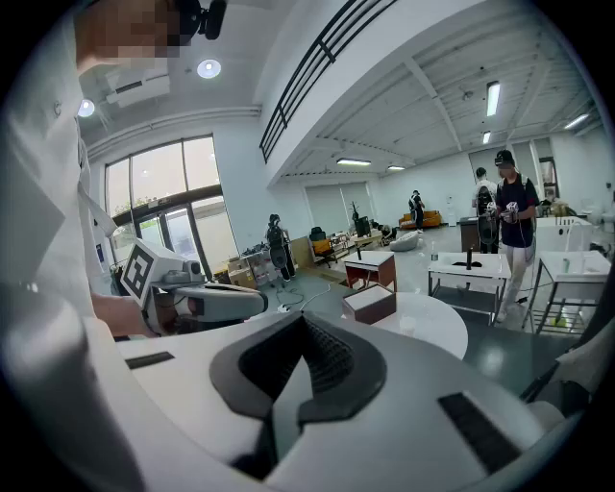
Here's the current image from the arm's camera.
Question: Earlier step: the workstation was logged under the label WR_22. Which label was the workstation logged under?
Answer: WR_22

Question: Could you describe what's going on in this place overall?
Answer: This is a fisheye view of a bright, high-ceilinged workspace with white walls, tall windows and a railing along an upper level. Several people are standing around the room among tables and equipment. A gripper with dark, textured pads fills the foreground.

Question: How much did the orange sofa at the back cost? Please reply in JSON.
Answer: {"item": "orange sofa", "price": null, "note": "can't tell the price from the photo"}

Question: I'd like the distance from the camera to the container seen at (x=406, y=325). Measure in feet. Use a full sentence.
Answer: The container seen at (x=406, y=325) lies at roughly 1.2 ft from the camera.

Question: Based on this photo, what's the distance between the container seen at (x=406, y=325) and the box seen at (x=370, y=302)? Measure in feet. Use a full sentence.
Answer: The 3D distance between the container seen at (x=406, y=325) and the box seen at (x=370, y=302) comes to 0.5 ft.

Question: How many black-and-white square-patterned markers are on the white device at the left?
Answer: One is visible

